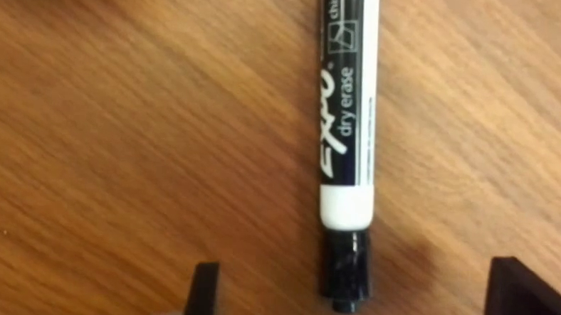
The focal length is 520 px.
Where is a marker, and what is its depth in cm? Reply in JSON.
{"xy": [347, 270], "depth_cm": 17.7}
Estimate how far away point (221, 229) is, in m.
0.184
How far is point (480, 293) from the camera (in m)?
0.193
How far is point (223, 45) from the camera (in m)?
0.175
